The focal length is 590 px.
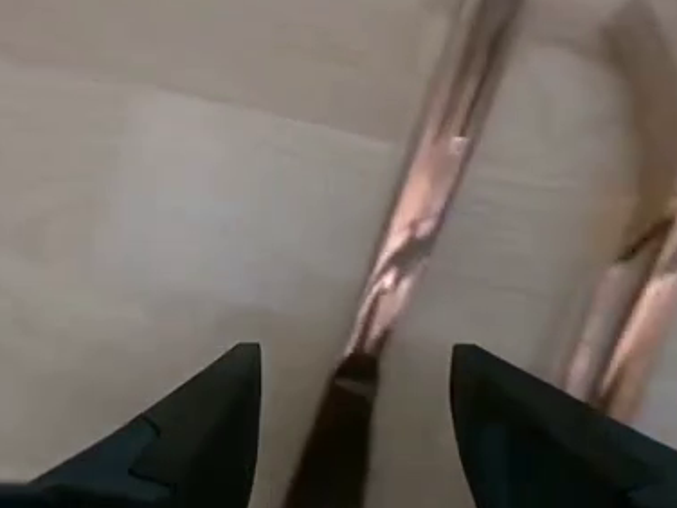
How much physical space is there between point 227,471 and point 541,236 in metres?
0.10

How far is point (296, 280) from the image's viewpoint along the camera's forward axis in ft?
0.46

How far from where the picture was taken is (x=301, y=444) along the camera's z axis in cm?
13.6

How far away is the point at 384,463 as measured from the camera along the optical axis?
136mm

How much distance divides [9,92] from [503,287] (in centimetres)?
13.1

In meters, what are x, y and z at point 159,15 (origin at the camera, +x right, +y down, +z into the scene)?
(-0.046, -0.060, 0.146)

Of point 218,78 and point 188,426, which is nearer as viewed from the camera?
point 188,426

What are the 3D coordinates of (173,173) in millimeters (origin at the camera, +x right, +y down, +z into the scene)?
(-40, -20, 141)

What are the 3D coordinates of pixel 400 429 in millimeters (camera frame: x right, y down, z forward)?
(14, 41, 137)

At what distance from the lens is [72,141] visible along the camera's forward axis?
140mm

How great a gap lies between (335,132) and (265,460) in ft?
0.26

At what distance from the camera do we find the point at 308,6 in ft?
0.49

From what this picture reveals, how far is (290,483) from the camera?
134mm

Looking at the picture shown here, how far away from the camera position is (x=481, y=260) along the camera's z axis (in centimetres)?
14.4

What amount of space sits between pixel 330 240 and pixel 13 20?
3.84 inches

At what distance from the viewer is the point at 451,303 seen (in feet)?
0.47

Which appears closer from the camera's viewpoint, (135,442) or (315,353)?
(135,442)

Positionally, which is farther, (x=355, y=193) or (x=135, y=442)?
(x=355, y=193)

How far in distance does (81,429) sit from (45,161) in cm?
6.5

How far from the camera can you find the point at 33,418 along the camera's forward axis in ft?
0.43
